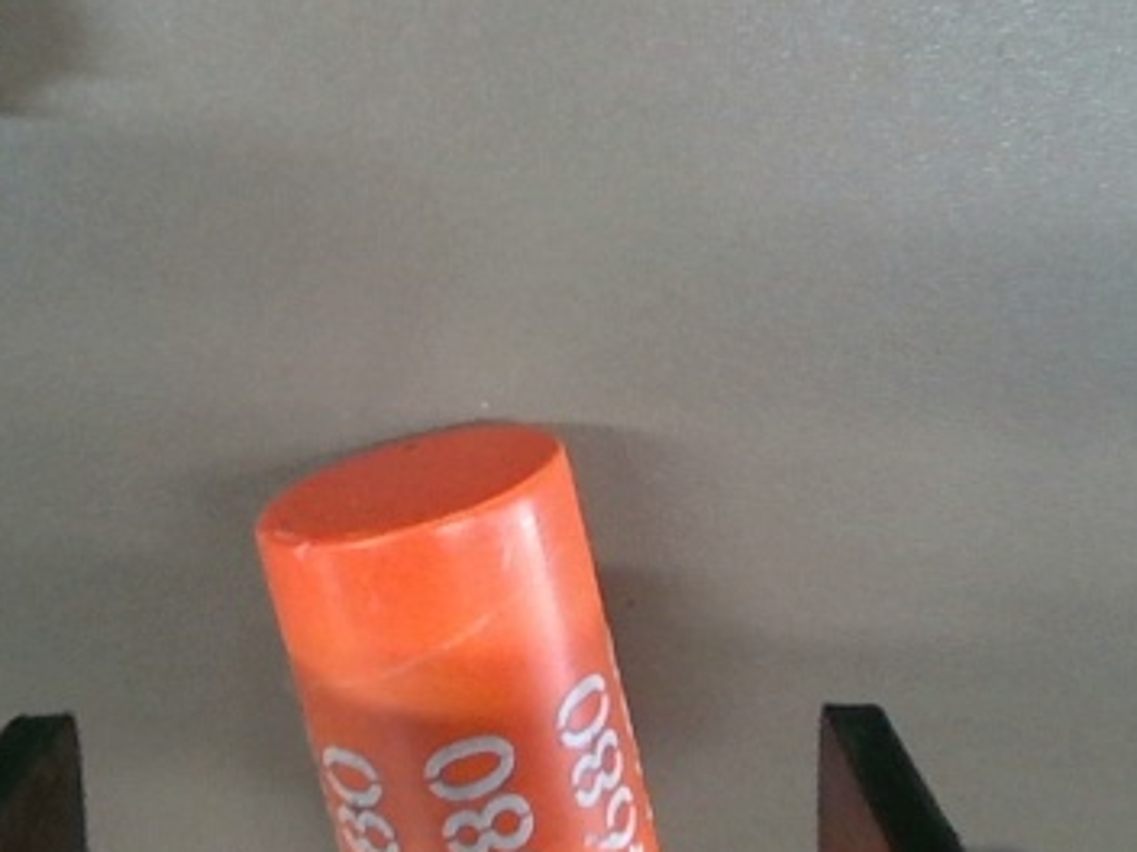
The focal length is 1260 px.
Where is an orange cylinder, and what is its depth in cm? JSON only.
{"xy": [431, 566], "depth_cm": 16.4}
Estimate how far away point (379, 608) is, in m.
0.165
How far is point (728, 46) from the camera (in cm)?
19.6
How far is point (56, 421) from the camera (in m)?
0.201
